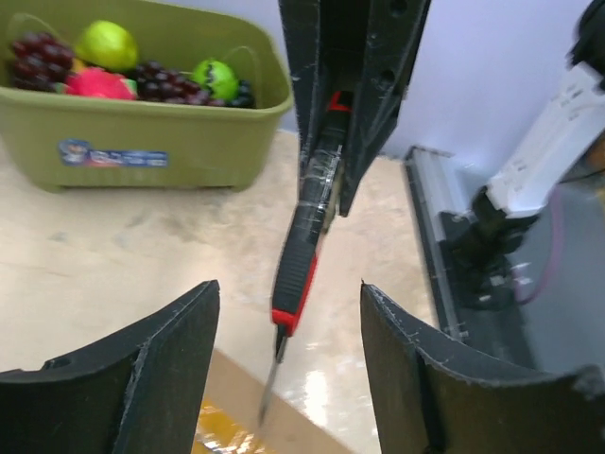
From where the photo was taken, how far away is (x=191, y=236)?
0.51 metres

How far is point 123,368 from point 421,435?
0.198ft

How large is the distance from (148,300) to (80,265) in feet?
0.31

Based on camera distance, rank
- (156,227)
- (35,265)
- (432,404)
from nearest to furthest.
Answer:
(432,404)
(35,265)
(156,227)

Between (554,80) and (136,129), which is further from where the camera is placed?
(554,80)

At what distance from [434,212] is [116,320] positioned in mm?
551

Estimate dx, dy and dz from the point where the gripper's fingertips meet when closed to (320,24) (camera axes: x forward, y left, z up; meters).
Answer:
(0.030, -0.014, 0.125)

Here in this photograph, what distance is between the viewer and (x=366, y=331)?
0.444 ft

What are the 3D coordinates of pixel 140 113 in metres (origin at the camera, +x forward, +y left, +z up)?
(0.413, 0.190, 0.131)

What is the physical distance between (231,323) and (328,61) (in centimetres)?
33.9

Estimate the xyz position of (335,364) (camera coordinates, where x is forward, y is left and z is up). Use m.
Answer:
(0.455, -0.033, -0.167)

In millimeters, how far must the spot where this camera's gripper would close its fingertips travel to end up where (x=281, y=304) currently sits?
31

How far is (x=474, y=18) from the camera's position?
619 millimetres

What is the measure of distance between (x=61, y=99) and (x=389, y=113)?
345mm

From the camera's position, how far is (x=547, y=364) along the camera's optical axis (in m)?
0.54

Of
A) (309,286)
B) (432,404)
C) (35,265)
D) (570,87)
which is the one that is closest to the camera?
(432,404)

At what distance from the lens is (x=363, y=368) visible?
0.46 meters

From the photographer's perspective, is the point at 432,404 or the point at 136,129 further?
the point at 136,129

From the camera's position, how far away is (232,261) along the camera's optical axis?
1.665 feet

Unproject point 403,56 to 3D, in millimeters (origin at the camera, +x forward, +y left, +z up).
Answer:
(176, -45, 83)

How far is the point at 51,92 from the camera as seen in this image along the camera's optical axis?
1.640ft

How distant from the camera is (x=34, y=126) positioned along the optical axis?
0.40 meters

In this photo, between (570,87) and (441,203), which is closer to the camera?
(570,87)

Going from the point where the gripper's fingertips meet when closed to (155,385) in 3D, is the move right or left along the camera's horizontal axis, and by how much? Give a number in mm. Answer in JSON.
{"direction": "left", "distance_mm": 28}

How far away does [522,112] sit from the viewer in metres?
0.75

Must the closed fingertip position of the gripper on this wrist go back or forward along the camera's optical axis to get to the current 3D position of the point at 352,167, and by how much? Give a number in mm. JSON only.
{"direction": "forward", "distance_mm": 57}

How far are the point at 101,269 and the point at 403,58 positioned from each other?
0.42 m
